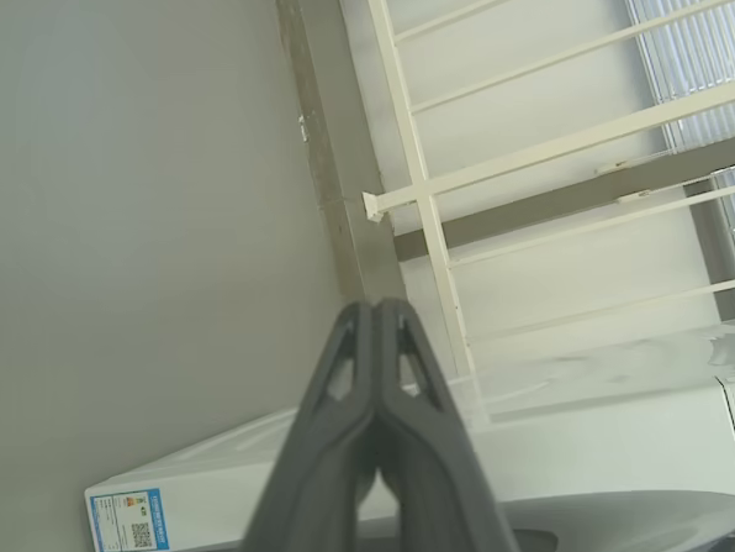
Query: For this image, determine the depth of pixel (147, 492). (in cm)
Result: 66.6 centimeters.
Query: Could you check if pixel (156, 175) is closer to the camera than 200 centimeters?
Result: Yep.
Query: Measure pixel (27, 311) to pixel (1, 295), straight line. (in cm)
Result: 3.4 centimeters.
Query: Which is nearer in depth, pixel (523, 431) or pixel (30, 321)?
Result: Pixel (523, 431).
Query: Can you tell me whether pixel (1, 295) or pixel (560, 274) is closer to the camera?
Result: Pixel (1, 295).
